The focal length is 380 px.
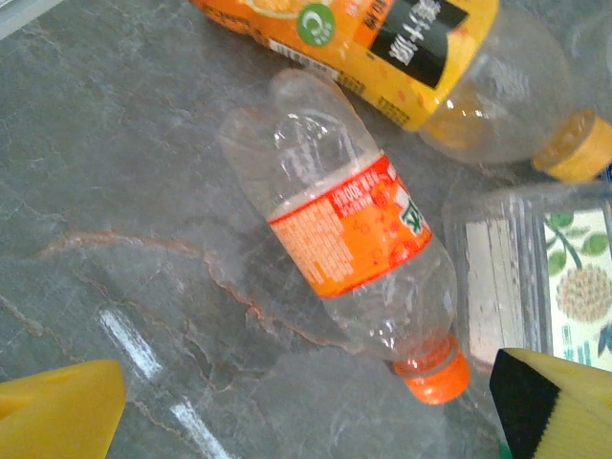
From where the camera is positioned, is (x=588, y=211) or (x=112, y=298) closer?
(x=588, y=211)

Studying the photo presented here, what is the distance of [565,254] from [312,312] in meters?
0.11

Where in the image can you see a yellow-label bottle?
[411, 49]

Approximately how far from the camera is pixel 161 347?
18.5 cm

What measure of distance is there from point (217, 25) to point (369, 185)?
0.411ft

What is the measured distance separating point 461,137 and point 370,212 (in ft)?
0.20

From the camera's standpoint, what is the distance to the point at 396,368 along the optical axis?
0.18 metres

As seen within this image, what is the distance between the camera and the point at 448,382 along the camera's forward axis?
165 mm

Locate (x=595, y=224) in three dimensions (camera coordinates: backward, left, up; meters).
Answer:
(-0.148, -0.117, 0.002)

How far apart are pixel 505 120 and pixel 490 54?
2.9 centimetres

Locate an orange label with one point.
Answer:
(349, 225)

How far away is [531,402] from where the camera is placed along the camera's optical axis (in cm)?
7.7

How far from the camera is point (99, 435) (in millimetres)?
86

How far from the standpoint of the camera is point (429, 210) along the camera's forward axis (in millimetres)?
200

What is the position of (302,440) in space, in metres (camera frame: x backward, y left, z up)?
(-0.190, -0.001, -0.107)

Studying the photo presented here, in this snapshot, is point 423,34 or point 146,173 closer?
point 423,34

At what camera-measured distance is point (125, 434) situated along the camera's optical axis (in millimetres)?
182

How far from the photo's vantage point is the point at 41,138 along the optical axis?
0.18 m
